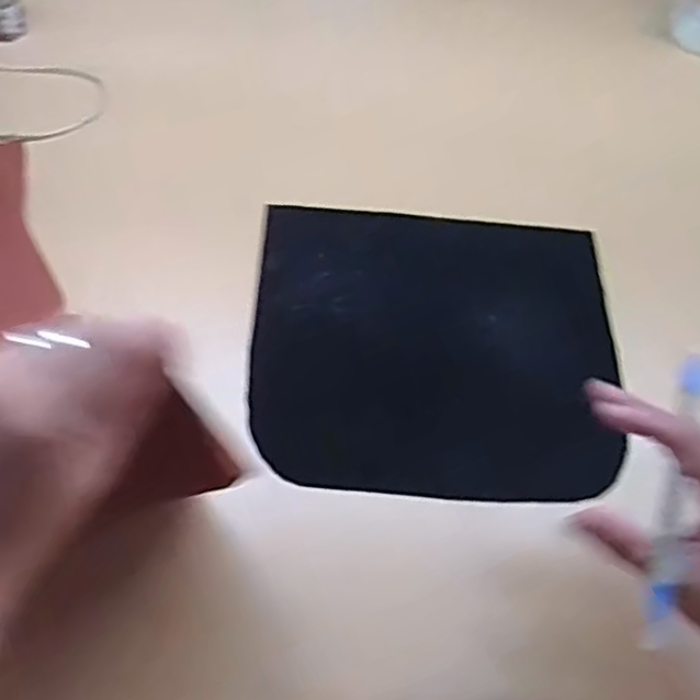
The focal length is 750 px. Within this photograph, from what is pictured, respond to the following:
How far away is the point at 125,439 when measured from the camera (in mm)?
298

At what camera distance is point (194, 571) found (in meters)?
0.453

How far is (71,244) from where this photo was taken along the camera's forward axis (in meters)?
0.575

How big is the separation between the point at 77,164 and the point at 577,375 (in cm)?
43.8

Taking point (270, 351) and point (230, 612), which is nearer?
point (230, 612)

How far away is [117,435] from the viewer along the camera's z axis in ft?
0.965

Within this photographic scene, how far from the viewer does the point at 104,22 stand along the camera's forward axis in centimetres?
72.1

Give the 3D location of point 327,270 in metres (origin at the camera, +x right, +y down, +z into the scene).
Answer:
(-0.018, -0.061, 0.582)

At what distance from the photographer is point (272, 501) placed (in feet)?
1.552

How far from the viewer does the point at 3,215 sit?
583 mm

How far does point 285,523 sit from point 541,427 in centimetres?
19.7

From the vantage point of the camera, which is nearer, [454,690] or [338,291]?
[454,690]

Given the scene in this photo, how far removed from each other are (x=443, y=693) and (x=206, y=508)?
0.178 metres

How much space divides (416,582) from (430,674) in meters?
0.052

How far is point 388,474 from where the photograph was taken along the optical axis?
1.782ft

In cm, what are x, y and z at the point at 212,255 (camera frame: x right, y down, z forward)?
(-10.8, -7.4, 58.6)

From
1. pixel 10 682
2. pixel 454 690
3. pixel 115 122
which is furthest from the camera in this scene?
pixel 115 122

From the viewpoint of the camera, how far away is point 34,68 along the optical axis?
26.89 inches

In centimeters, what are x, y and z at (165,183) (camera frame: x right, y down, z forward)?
(-15.6, -14.0, 62.9)

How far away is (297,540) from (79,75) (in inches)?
18.91

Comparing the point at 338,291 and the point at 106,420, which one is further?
the point at 338,291

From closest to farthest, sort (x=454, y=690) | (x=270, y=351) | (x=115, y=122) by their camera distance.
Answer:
(x=454, y=690) → (x=270, y=351) → (x=115, y=122)

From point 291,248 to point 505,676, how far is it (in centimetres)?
33.3
